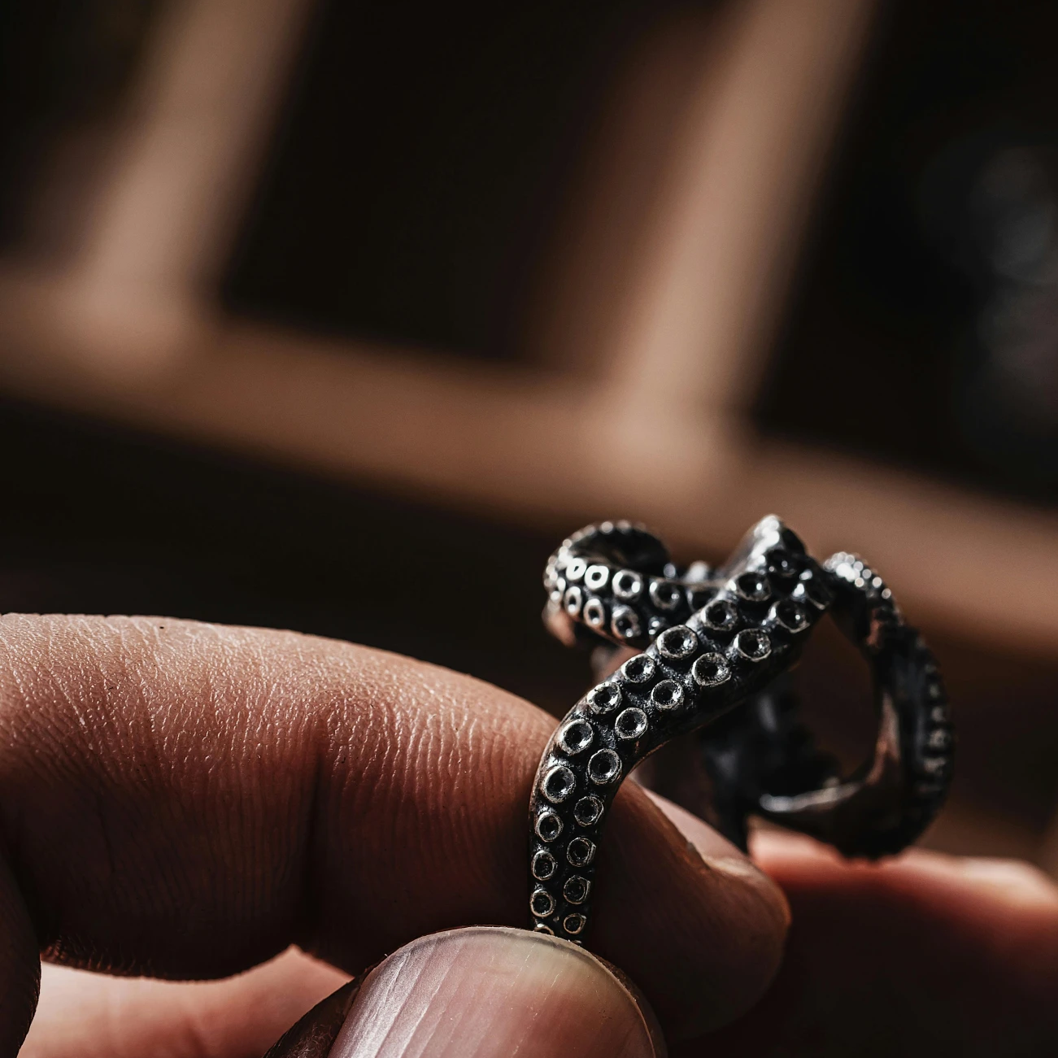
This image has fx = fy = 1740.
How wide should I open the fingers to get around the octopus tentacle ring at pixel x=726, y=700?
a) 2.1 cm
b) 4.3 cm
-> a) 2.1 cm
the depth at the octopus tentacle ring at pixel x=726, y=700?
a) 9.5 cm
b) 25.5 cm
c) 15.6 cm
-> a) 9.5 cm
